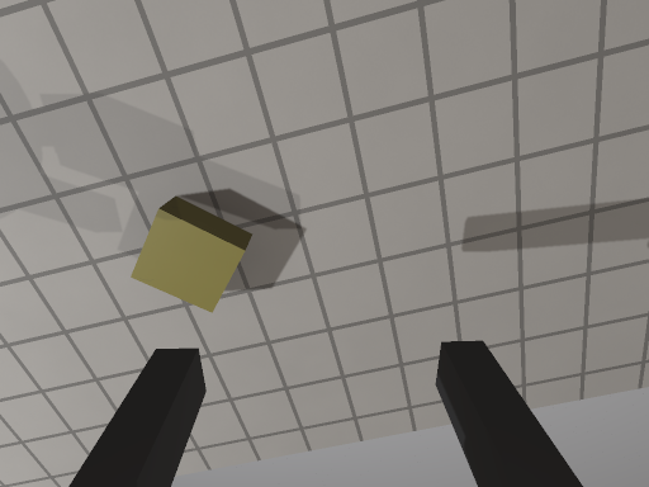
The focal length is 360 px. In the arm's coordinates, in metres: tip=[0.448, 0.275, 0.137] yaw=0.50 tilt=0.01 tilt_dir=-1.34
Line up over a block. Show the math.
Block: pixel (190, 254)
Spot straight below the gripper: (319, 253)
Offset right in the image: about -0.056 m
Offset up in the image: about 0.010 m
Image right, in the arm's axes = (cos(yaw), sin(yaw)) = (cos(0.50), sin(0.50)) = (0.878, 0.479)
Image up, in the arm's axes = (-sin(yaw), cos(yaw)) = (-0.479, 0.878)
Move = offset right * image right + offset up * image up = -0.056 * (0.878, 0.479) + 0.010 * (-0.479, 0.878) = (-0.054, -0.018) m
New position = tip + move = (0.448, 0.275) + (-0.054, -0.018) = (0.394, 0.257) m
Length of the move = sqrt((-0.054)^2 + (-0.018)^2) = 0.057 m
Lined up before moving (within 0.02 m)? 0.057 >= 0.02, so no
